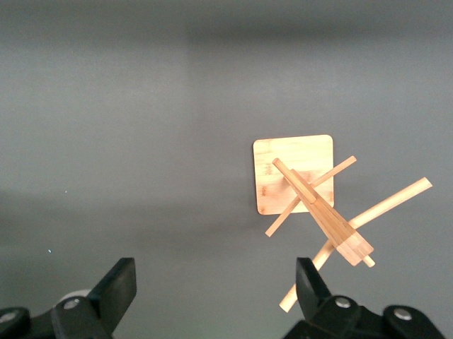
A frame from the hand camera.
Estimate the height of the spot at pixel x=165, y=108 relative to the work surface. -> It's 0.000 m up.
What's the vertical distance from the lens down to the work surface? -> The camera is at 0.575 m.
